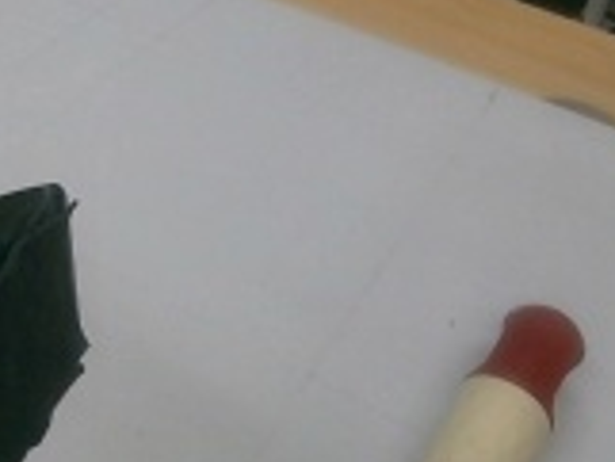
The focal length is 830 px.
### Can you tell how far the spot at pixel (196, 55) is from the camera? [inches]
12.2 inches

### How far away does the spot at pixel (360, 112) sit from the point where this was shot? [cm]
29.6 centimeters

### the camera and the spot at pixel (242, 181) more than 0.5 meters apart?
no

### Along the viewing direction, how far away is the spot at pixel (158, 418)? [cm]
20.6 centimeters

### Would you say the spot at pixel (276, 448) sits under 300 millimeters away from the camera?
yes

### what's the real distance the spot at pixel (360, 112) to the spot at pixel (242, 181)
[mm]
56 millimeters

